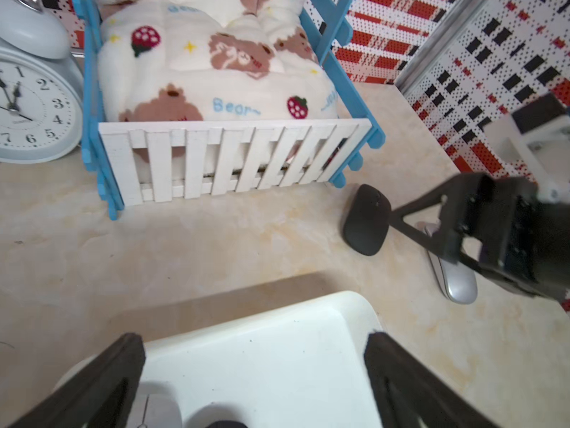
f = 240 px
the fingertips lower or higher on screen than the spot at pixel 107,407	higher
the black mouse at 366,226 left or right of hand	right
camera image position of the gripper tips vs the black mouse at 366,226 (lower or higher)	lower
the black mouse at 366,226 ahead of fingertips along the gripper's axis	22 cm
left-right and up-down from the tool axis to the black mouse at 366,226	right: 16 cm, then down: 8 cm
